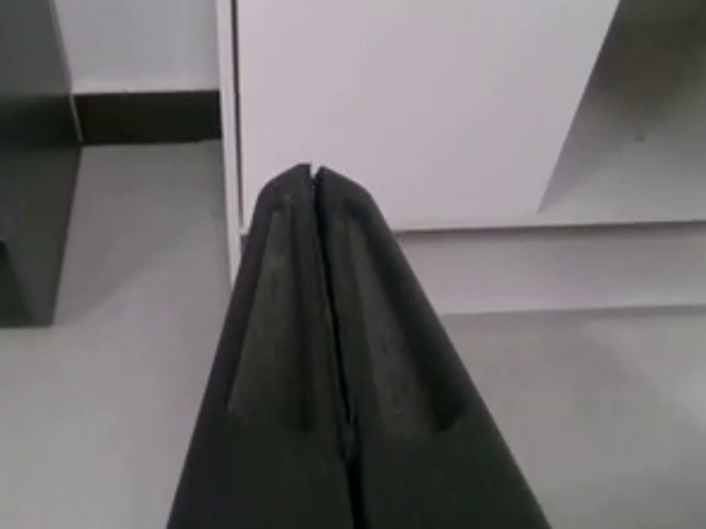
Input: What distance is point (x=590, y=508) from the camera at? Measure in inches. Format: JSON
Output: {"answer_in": 28.5}
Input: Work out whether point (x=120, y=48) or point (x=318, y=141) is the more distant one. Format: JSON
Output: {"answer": "point (x=120, y=48)"}
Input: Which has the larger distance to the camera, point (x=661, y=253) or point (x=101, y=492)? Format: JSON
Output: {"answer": "point (x=661, y=253)"}
